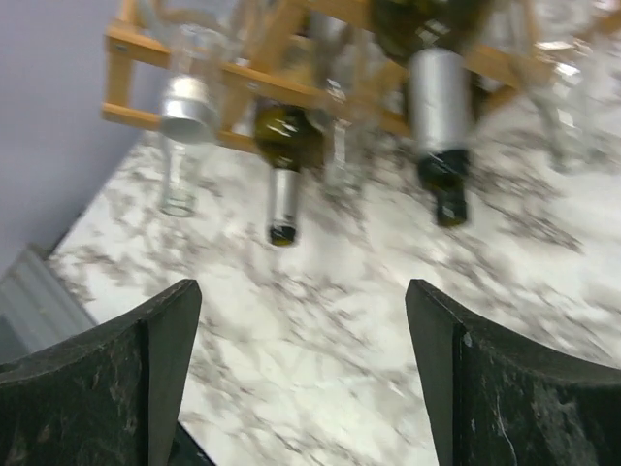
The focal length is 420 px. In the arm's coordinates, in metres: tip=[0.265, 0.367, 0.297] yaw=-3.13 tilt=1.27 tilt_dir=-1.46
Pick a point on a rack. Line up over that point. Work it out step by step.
Rack: pixel (249, 82)
Going straight down, the gripper lands at: (410, 359)
Gap right in the picture ≈ -0.093 m
Gap up in the picture ≈ 0.213 m
Picture right, in the arm's axes = (cos(yaw), sin(yaw)) = (cos(-3.13), sin(-3.13)) = (-1.000, -0.012)
Picture up, in the arm's axes = (-sin(yaw), cos(yaw)) = (0.012, -1.000)
Move = gap right · picture right + gap up · picture up = -0.093 · (-1.000, -0.012) + 0.213 · (0.012, -1.000) = (0.096, -0.212) m
New position = tip + move = (0.265, 0.367) + (0.096, -0.212) = (0.361, 0.155) m
Length of the move = √(0.096² + (-0.212)²) = 0.233 m
Already lined up (within 0.02 m)? 0.233 ≥ 0.02, so no
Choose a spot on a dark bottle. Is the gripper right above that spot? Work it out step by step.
Dark bottle: pixel (427, 29)
Going straight down, the gripper lands at: (410, 359)
Gap right in the picture ≈ 0.054 m
Gap up in the picture ≈ 0.144 m
Picture right, in the arm's axes = (cos(yaw), sin(yaw)) = (cos(-3.13), sin(-3.13)) = (-1.000, -0.012)
Picture up, in the arm's axes = (-sin(yaw), cos(yaw)) = (0.012, -1.000)
Move = gap right · picture right + gap up · picture up = 0.054 · (-1.000, -0.012) + 0.144 · (0.012, -1.000) = (-0.052, -0.145) m
New position = tip + move = (0.265, 0.367) + (-0.052, -0.145) = (0.213, 0.222) m
Length of the move = √((-0.052)² + (-0.145)²) = 0.154 m
Lined up (within 0.02 m)? 0.154 ≥ 0.02, so no
